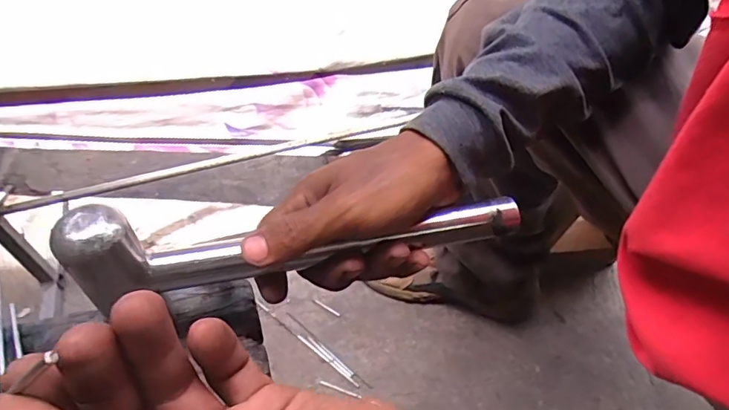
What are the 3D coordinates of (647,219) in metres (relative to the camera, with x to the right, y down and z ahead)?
(0.137, 0.007, 0.237)

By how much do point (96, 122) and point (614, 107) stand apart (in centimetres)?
70.8

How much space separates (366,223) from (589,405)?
58.0 centimetres

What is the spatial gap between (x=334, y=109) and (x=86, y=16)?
0.421 meters

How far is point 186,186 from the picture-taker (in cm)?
89.3

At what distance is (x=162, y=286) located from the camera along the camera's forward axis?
0.924 feet

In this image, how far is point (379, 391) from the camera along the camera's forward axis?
0.688 metres

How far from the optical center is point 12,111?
0.736 meters

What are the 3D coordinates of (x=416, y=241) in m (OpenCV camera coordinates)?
(0.032, 0.023, 0.303)

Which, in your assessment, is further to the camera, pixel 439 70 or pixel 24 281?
pixel 24 281

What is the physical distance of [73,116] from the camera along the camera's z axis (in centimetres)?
74.0

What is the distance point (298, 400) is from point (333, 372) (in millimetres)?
538

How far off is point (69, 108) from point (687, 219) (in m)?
0.792

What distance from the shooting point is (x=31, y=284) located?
2.523 feet

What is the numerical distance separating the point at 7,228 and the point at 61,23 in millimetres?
340

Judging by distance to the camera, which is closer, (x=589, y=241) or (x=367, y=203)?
(x=367, y=203)

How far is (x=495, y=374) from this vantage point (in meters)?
0.704

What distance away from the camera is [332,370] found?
27.48 inches

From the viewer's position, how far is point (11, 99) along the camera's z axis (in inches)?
28.54

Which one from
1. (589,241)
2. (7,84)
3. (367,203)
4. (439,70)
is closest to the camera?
(367,203)

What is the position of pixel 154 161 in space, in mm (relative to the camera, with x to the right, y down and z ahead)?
(-398, -82, 927)

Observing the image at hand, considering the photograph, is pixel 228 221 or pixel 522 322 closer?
pixel 522 322

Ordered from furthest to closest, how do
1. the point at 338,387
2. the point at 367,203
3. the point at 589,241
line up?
1. the point at 589,241
2. the point at 338,387
3. the point at 367,203
